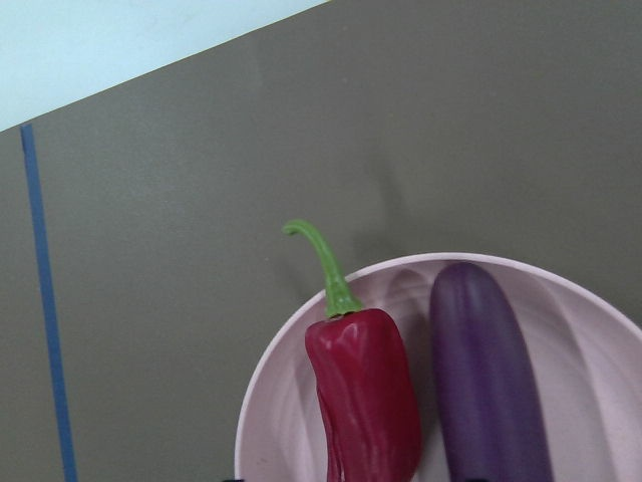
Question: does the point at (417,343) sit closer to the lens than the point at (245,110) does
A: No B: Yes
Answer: B

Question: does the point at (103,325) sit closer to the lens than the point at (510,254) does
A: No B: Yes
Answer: A

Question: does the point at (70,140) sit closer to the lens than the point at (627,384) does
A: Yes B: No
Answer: B

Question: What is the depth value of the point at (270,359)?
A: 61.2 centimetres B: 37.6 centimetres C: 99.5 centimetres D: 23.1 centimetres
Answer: D

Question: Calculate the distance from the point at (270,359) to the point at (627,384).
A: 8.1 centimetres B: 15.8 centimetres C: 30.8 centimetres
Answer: B

